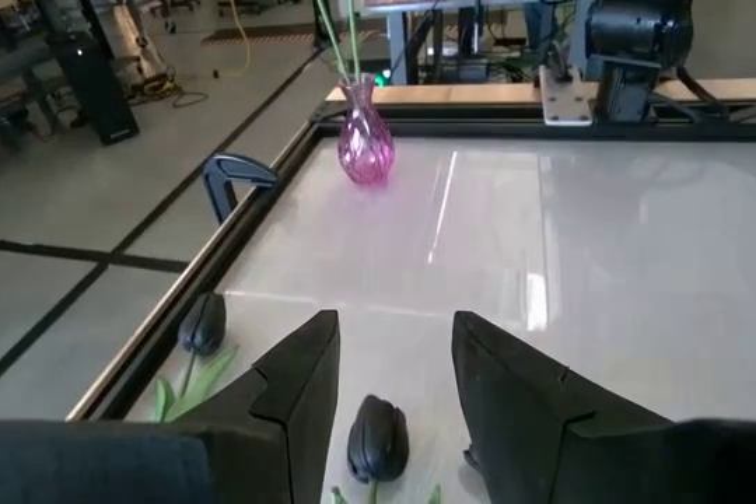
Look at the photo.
Distance from the fingertips to the dark tulip seen at [378, 437]: 15.6 cm.
